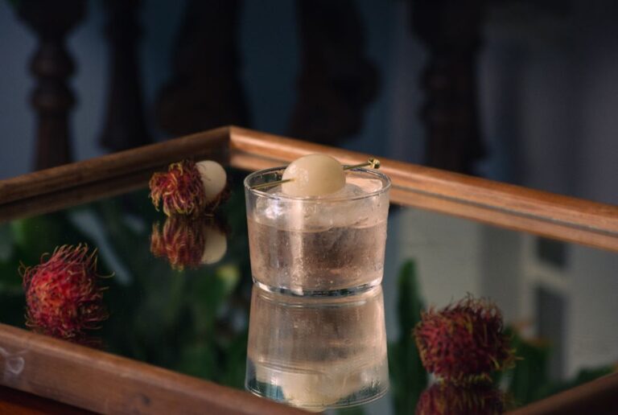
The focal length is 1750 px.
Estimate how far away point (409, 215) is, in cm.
116.1
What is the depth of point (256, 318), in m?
0.97
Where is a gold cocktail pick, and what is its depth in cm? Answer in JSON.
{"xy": [367, 163], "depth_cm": 105.9}
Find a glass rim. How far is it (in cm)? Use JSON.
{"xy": [317, 198], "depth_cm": 98.6}
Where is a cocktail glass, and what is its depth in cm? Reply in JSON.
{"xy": [317, 235], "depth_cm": 98.3}
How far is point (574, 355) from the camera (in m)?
0.93
